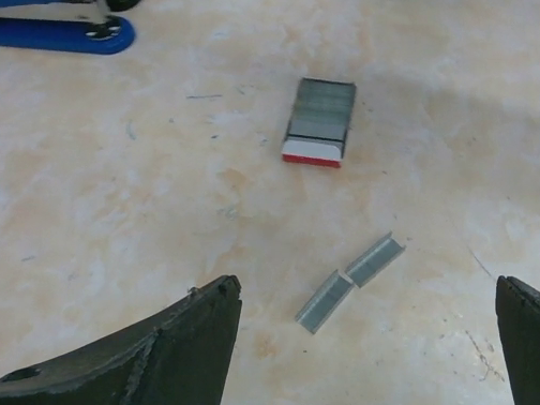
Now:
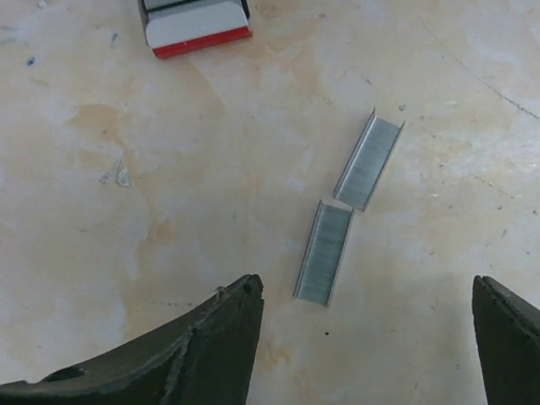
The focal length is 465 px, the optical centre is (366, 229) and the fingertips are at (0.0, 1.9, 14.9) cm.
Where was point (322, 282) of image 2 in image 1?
[314, 318]
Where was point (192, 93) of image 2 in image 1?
[292, 185]
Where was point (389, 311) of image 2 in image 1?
[349, 353]
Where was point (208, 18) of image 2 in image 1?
[319, 150]
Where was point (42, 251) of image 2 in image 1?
[167, 235]
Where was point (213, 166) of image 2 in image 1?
[285, 228]
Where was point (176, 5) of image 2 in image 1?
[305, 137]
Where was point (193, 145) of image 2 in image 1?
[279, 212]
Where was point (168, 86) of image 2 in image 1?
[281, 176]
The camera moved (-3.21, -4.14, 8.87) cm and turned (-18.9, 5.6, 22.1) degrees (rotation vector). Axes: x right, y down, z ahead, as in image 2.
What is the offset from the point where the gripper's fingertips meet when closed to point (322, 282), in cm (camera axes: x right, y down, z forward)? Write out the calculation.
Match in image 1: (314, 318)
Lens distortion: small
With the camera's turn undone = (314, 318) rotated by (18.9, -5.6, -22.1) degrees = (277, 189)
Disparity in y = 189 - 282 = -93 px
Pixels from centre = 189 - 229 = -40 px
Depth = (focal length × move down - pixels from centre × move ahead) / disparity = (465 × (-4.14) - (-40) × 8.87) / (-93) = (-1925.1 - (-354.8)) / (-93) = -1570.3 / (-93) = 16.9 cm
Right of the camera = (x - centre x) × depth / focal length = (322 - 366) × 16.9 / 465 = -1.6 cm
Down from the camera = (y - centre y) × depth / focal length = (282 - 229) × 16.9 / 465 = 1.9 cm
From the fingertips = (right, down, depth) - fingertips = (-1.6, 1.9, 16.9) - (0.0, 1.9, 14.9) = (-1.6, 0.0, 2.0) cm
Between the fingers? maybe
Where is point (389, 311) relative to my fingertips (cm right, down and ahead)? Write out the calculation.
Match in image 1: (349, 353)
Lens distortion: small
With the camera's turn undone = (349, 353) rotated by (18.9, -5.6, -22.1) degrees = (323, 207)
Disparity in y = 207 - 311 = -104 px
Pixels from centre = 207 - 229 = -22 px
Depth = (focal length × move down - pixels from centre × move ahead) / disparity = (465 × (-4.14) - (-22) × 8.87) / (-104) = (-1925.1 - (-195.14)) / (-104) = -1729.96 / (-104) = 16.6 cm
Right of the camera = (x - centre x) × depth / focal length = (389 - 366) × 16.6 / 465 = 0.8 cm
Down from the camera = (y - centre y) × depth / focal length = (311 - 229) × 16.6 / 465 = 2.9 cm
From the fingertips = (right, down, depth) - fingertips = (0.8, 2.9, 16.6) - (0.0, 1.9, 14.9) = (0.8, 1.0, 1.7) cm
Between the fingers? no
